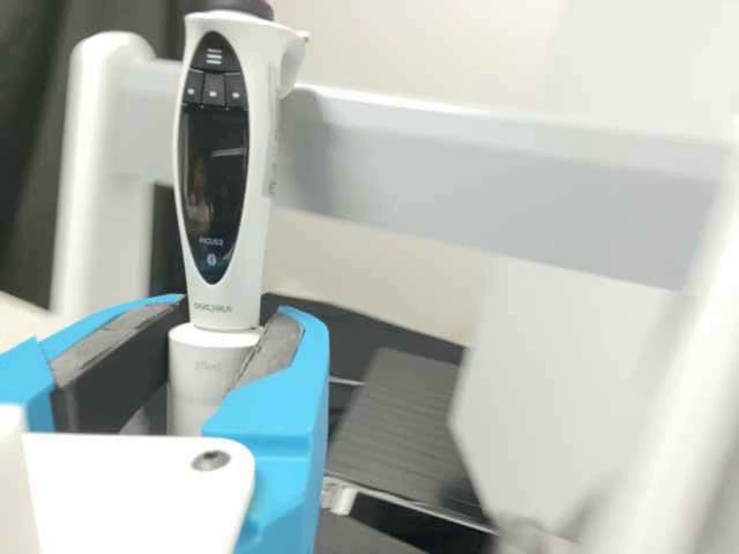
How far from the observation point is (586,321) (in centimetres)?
32.1

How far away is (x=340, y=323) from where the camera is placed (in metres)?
1.133

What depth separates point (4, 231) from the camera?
2.991 feet

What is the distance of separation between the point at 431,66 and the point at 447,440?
68.2cm

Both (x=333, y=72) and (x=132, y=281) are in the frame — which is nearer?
(x=132, y=281)

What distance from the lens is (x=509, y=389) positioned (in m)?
0.414

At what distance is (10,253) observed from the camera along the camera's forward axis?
93.4cm

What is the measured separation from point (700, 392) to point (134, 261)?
0.838 ft

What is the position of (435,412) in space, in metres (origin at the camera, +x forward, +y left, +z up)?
(0.613, -0.075, -0.166)

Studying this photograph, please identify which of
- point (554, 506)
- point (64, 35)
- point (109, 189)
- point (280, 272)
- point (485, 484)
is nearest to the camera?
point (109, 189)

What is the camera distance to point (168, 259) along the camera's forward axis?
1.183 m

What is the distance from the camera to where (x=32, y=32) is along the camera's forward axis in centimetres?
84.2

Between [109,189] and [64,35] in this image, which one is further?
[64,35]

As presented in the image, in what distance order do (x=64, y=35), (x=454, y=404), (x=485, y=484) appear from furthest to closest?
(x=64, y=35) > (x=454, y=404) > (x=485, y=484)

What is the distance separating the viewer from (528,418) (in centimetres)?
38.0

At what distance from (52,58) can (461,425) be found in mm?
904

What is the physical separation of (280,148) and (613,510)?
19.6cm

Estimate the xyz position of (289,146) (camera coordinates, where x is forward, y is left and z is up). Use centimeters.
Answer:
(20.5, 3.5, 5.3)

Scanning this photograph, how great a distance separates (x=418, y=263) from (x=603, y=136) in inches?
36.19

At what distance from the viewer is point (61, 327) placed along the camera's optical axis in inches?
9.74

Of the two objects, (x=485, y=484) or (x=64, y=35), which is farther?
(x=64, y=35)

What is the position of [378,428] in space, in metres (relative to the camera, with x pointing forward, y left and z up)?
(0.575, -0.005, -0.174)

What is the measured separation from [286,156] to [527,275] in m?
0.257
